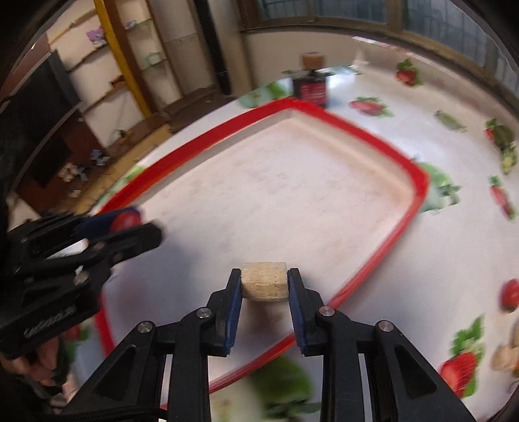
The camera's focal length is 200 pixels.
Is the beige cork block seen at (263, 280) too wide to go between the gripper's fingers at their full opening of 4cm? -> Nope.
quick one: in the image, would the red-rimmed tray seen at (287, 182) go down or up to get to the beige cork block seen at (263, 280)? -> Down.
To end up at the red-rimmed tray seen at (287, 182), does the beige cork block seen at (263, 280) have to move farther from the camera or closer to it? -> Farther.
